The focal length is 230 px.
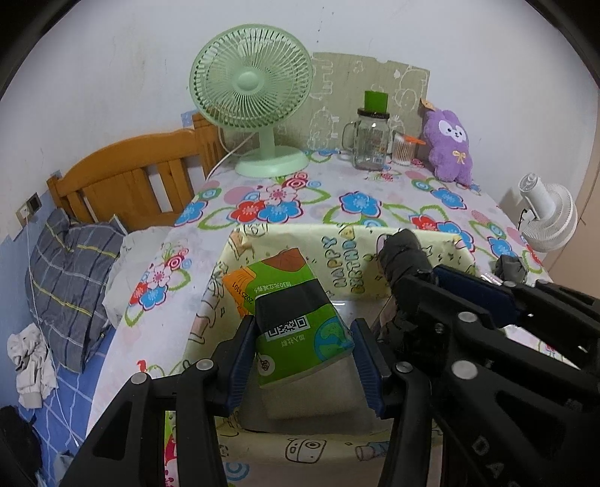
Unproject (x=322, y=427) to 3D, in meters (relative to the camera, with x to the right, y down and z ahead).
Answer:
(0.016, 0.131, 0.148)

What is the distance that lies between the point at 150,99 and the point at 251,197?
19.92 inches

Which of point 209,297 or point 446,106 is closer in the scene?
point 209,297

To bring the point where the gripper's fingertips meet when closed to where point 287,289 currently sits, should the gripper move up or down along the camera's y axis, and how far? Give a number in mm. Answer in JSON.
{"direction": "up", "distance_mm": 20}

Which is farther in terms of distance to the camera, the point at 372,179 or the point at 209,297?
the point at 372,179

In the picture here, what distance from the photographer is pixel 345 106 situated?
499 mm

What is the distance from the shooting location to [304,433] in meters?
0.144

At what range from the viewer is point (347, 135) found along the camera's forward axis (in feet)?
1.772

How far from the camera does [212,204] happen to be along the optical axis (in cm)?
39.8

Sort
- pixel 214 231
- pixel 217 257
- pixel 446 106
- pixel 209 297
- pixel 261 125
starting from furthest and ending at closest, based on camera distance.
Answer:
1. pixel 446 106
2. pixel 261 125
3. pixel 214 231
4. pixel 217 257
5. pixel 209 297

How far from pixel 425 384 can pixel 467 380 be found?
25mm

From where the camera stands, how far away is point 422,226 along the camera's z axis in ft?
1.111

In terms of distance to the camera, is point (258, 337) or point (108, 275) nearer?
point (258, 337)

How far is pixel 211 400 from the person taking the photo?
0.203 feet

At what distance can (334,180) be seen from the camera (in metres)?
0.446

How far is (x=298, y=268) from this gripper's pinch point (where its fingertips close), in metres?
0.031

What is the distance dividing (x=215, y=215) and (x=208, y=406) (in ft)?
1.163

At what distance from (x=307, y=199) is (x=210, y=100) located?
0.260m

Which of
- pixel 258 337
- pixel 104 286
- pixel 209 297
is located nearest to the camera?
pixel 258 337

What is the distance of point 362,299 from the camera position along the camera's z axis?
220 millimetres

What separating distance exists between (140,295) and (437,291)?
31.9cm

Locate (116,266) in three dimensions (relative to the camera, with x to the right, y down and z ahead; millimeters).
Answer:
(-558, 13, 526)

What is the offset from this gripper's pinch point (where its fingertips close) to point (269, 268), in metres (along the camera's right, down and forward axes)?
(-0.018, -0.031, 0.001)

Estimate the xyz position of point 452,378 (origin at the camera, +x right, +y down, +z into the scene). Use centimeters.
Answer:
(3.7, 2.9, 4.3)

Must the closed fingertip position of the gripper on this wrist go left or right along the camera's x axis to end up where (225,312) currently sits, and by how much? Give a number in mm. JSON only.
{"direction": "left", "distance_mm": 51}

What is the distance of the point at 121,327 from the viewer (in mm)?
213

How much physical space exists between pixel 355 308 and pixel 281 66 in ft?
1.247
